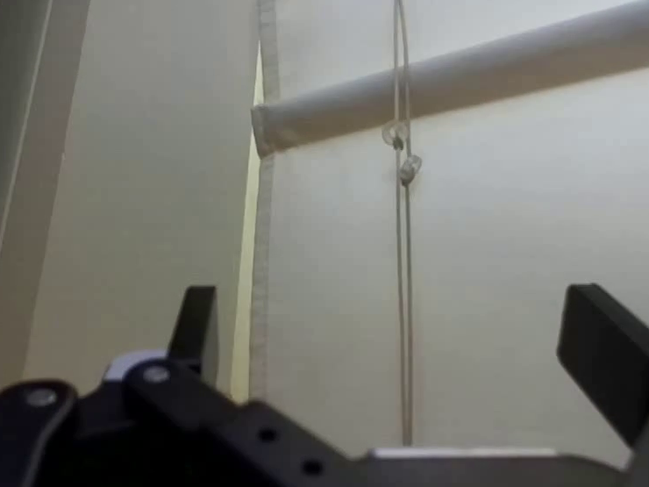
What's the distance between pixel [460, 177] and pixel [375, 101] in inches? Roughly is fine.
2
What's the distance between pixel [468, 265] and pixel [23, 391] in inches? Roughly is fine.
6
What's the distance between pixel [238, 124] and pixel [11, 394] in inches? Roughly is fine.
9
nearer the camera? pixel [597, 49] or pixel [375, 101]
pixel [597, 49]
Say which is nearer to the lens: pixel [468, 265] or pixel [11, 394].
pixel [11, 394]
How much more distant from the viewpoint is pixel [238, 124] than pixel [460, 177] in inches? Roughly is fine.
3
